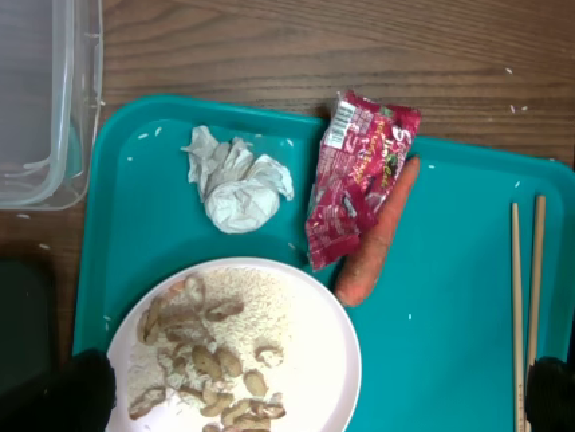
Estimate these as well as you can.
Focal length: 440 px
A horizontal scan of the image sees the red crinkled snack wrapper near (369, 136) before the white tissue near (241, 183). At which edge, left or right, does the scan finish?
left
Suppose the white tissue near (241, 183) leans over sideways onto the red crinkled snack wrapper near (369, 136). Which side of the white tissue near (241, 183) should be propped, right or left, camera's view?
right
